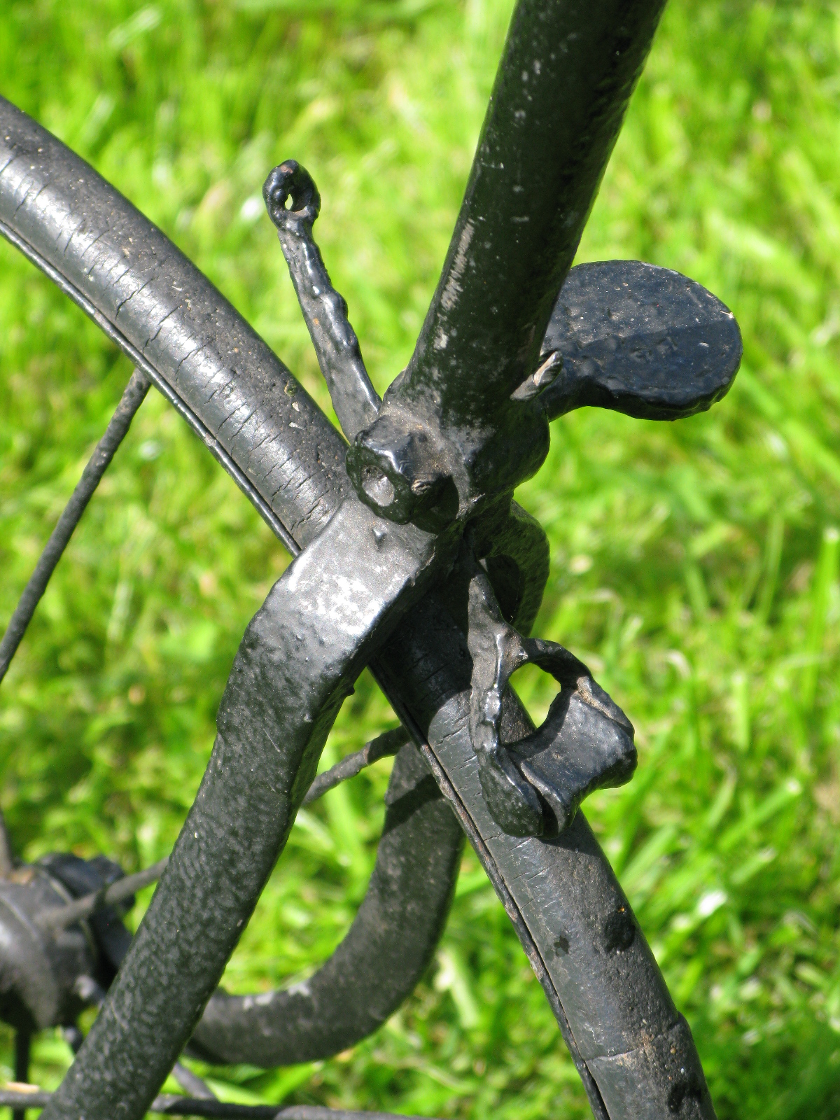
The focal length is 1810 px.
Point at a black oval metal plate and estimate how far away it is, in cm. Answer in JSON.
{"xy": [640, 341], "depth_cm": 42.2}
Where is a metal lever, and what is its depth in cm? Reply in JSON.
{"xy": [320, 296], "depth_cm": 40.7}
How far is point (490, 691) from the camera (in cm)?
39.3
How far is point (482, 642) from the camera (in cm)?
39.9
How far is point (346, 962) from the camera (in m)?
0.540
